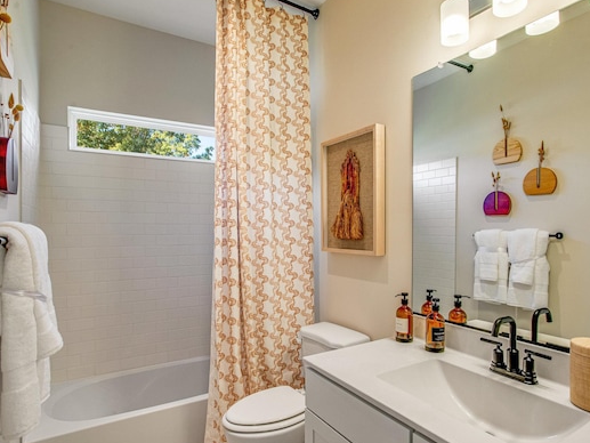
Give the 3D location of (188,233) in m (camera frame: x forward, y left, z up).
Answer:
(2.89, 0.85, -0.10)

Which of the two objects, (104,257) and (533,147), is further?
(104,257)

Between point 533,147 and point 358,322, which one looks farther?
point 358,322

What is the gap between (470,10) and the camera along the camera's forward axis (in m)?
1.34

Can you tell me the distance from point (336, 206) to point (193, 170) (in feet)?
4.71

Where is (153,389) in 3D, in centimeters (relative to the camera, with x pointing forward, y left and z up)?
(266, 105, -126)

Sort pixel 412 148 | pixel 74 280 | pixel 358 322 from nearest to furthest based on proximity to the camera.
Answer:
pixel 412 148 < pixel 358 322 < pixel 74 280

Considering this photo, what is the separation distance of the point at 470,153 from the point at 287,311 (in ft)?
4.41

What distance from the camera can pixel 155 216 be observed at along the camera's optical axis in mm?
2782

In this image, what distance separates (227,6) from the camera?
202 cm

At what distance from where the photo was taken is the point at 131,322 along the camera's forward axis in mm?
2659

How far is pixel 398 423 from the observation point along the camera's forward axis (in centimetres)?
92

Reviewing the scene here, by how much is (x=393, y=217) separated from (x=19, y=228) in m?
1.44

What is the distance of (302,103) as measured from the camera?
222 centimetres

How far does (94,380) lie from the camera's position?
2461mm

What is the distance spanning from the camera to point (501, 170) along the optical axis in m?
1.23

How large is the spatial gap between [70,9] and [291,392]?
2.85m

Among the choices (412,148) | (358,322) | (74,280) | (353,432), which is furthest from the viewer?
(74,280)

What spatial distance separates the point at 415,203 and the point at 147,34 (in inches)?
95.4

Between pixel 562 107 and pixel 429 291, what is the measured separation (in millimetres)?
830

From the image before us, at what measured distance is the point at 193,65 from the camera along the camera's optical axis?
9.55 feet

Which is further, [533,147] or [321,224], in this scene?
[321,224]

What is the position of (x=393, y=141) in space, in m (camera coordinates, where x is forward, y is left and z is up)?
(1.70, -0.49, 0.40)
